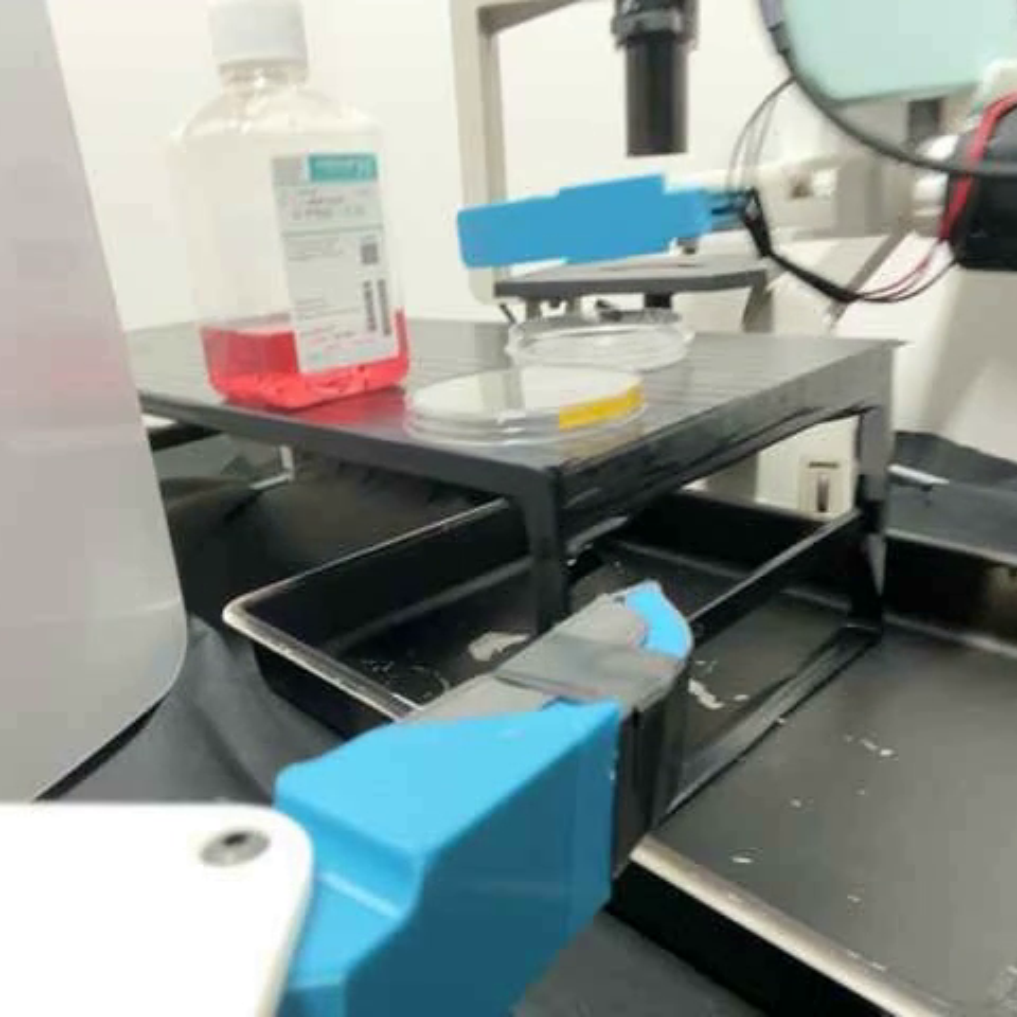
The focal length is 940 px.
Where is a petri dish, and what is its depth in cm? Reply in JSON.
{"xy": [532, 401], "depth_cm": 33.0}
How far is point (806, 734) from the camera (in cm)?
41.9
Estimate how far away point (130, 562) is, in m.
0.447
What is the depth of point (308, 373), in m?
0.406
